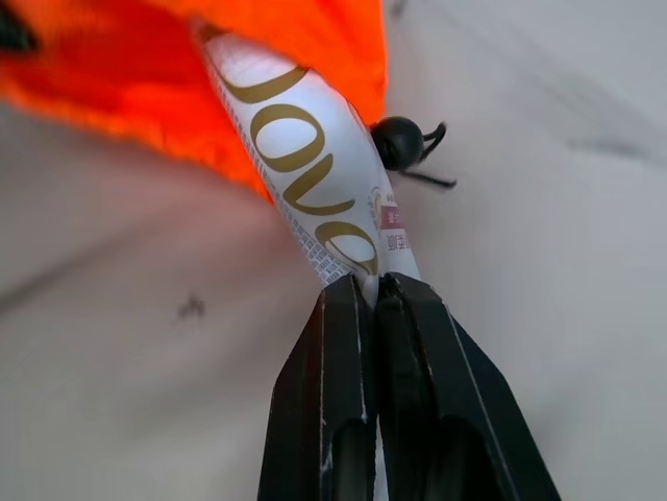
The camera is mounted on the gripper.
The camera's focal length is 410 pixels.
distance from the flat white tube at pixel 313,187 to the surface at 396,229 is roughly 2.4 cm
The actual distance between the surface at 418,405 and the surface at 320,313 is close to 2.5 cm.
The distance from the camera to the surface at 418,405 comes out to 6.0 cm.
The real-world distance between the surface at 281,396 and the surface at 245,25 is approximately 9.2 cm.
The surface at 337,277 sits 10.0 cm from the camera.
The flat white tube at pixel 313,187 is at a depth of 10.4 cm.
